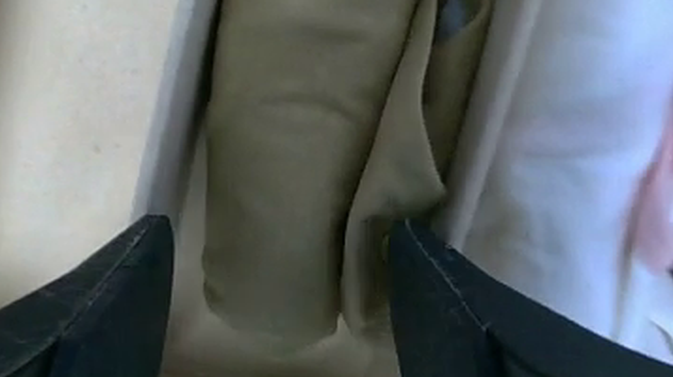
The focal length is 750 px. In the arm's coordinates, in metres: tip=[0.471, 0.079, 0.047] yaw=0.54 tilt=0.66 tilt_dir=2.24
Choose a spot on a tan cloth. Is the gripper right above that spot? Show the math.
Tan cloth: at (336, 102)
Spot straight below the gripper: (267, 218)
Offset right in the image ~ 0.014 m
Offset up in the image ~ 0.025 m
Image right, in the arm's axes = (cos(yaw), sin(yaw)) = (cos(0.54), sin(0.54)) = (0.858, 0.514)
Image up, in the arm's axes = (-sin(yaw), cos(yaw)) = (-0.514, 0.858)
Move = offset right * image right + offset up * image up = 0.014 * (0.858, 0.514) + 0.025 * (-0.514, 0.858) = (-0.001, 0.029) m
New position = tip + move = (0.471, 0.079) + (-0.001, 0.029) = (0.470, 0.108) m
Length of the move = sqrt((-0.001)**2 + 0.029**2) = 0.029 m
Lined up (within 0.02 m)? 0.029 >= 0.02, so no
